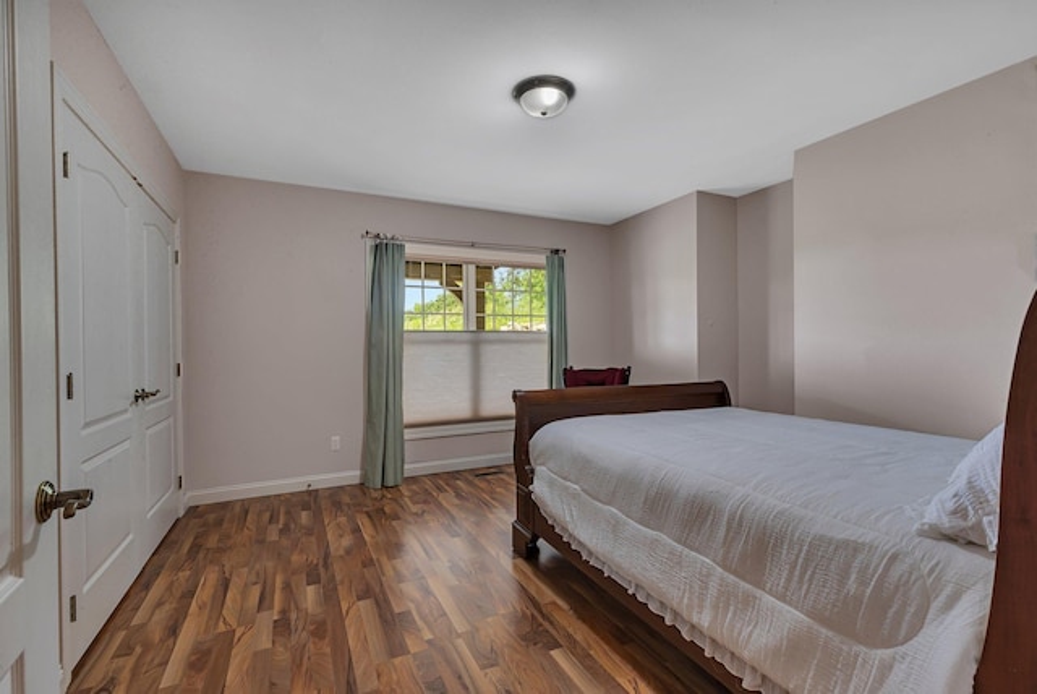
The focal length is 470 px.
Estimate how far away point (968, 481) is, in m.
1.039
